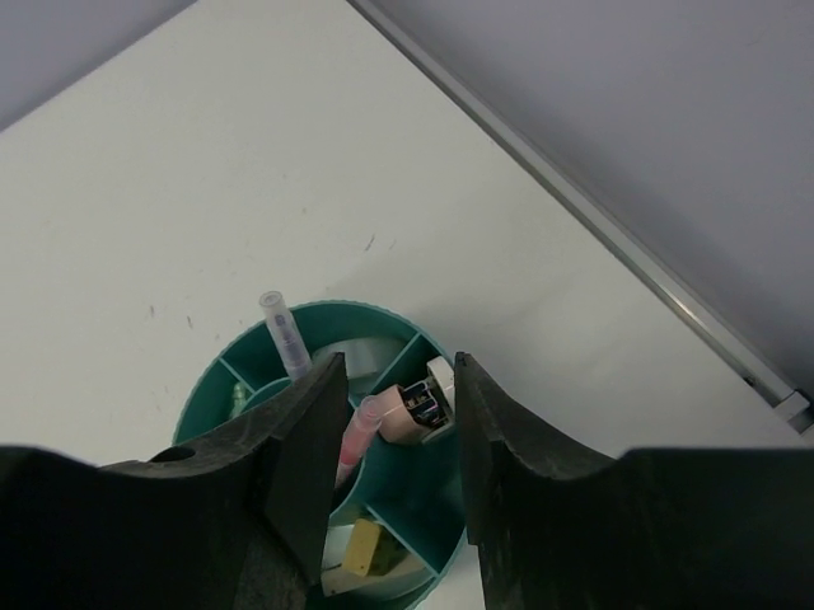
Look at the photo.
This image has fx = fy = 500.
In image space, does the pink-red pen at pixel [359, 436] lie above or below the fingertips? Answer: below
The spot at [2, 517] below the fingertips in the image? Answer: yes
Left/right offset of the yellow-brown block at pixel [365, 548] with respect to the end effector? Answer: 17 mm to the left
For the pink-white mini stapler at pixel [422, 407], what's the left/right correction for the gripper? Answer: 8 mm to the right
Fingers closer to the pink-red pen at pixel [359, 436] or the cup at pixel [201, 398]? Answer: the pink-red pen
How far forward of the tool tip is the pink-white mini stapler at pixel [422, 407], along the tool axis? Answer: 23 mm
